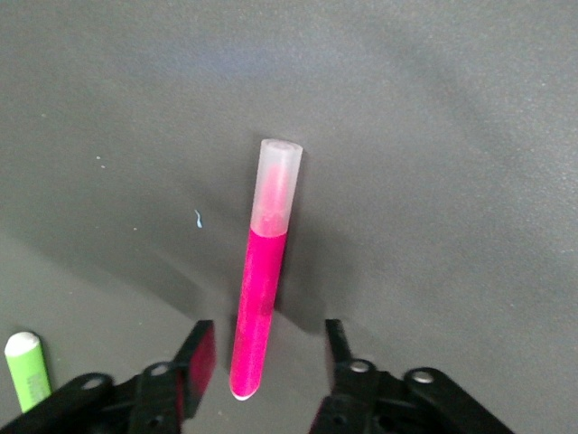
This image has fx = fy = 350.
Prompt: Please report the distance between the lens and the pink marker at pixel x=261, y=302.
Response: 15.3 centimeters

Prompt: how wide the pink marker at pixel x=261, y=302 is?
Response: 1.5 centimeters

